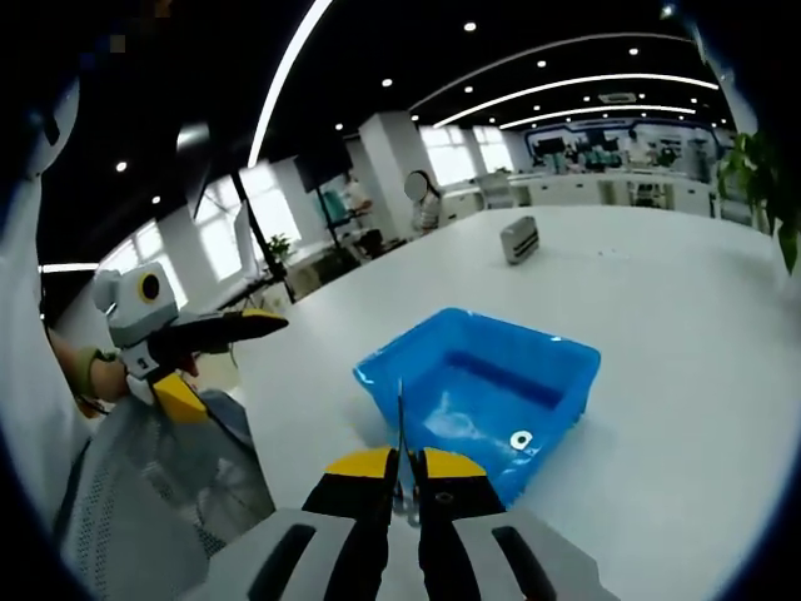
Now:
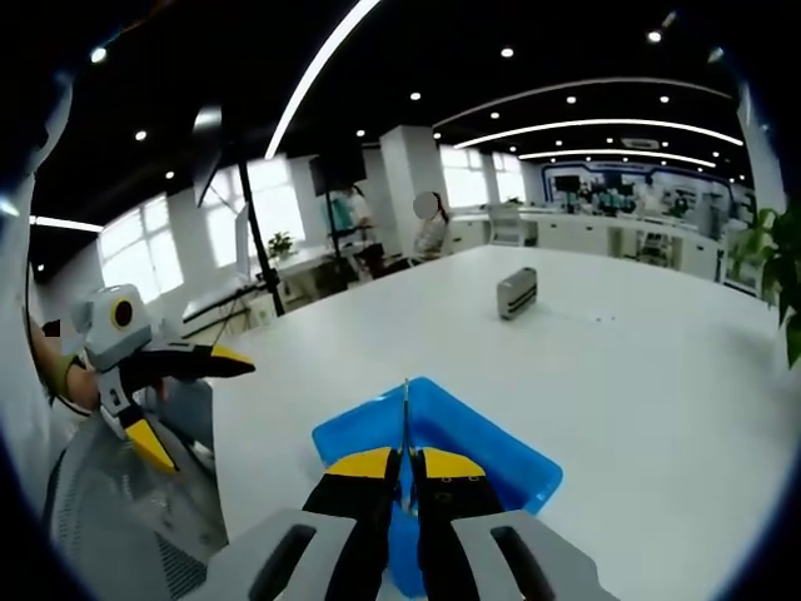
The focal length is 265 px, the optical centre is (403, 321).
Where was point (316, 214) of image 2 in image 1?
[309, 211]
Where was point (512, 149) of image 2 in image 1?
[491, 121]
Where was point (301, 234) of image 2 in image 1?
[296, 234]
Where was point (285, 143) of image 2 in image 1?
[266, 149]
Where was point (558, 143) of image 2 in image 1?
[536, 108]
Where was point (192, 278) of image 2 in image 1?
[195, 295]
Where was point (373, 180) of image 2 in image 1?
[360, 170]
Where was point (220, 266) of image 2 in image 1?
[221, 278]
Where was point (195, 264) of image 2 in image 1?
[197, 280]
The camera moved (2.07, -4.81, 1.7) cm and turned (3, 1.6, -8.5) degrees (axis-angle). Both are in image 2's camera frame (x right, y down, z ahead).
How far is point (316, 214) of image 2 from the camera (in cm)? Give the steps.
Same point in image 1: (309, 211)
Lens distortion: too large to triangulate
Depth by eye ≈ 415.0 cm
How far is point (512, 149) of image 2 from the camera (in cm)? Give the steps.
Same point in image 1: (491, 121)
Lens distortion: too large to triangulate
Depth by eye ≈ 525.1 cm
